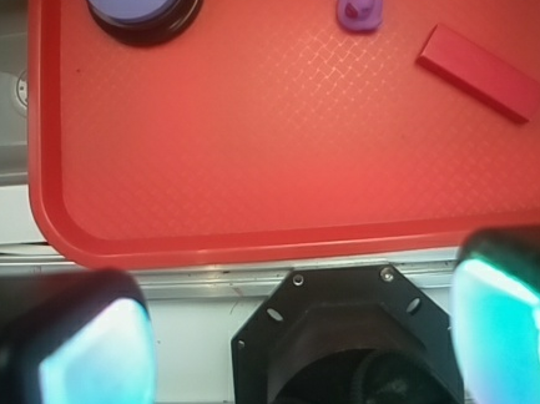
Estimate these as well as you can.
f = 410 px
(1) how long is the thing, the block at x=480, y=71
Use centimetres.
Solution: 10
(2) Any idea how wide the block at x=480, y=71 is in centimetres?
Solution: 3
